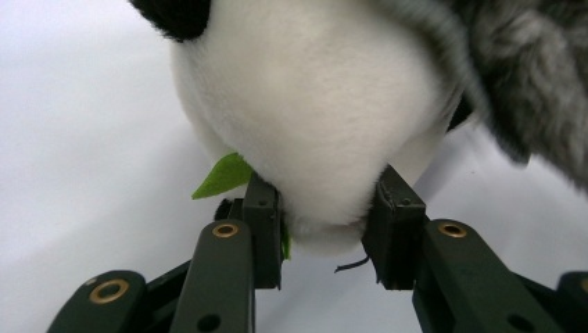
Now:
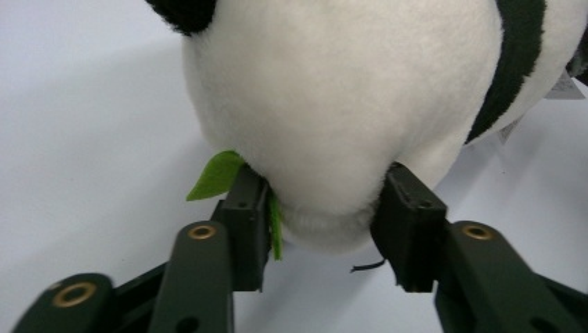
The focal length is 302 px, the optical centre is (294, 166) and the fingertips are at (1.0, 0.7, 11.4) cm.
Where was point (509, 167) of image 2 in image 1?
[478, 167]
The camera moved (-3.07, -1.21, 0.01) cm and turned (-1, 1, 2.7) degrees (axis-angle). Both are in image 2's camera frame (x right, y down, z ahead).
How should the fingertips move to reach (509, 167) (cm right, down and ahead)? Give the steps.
Match in image 1: (478, 167)
Lens distortion: small
Without the rotation = (478, 167) rotated by (1, -1, -2.7) degrees = (471, 153)
Disparity in x = 471 - 509 = -38 px
Pixels from centre = 471 - 294 = 177 px
Depth = (focal length × move right - pixels from centre × move ahead) / disparity = (302 × (-3.07) - 177 × 0.01) / (-38) = (-927.14 - 1.77) / (-38) = -928.91 / (-38) = 24.4 cm
Right of the camera ≈ 17.6 cm
Down from the camera ≈ 0.0 cm
From the fingertips = (right, down, depth) - fingertips = (17.6, 0.0, 24.4) - (1.0, 0.7, 11.4) = (16.6, -0.7, 13.0) cm
Between the fingers? no
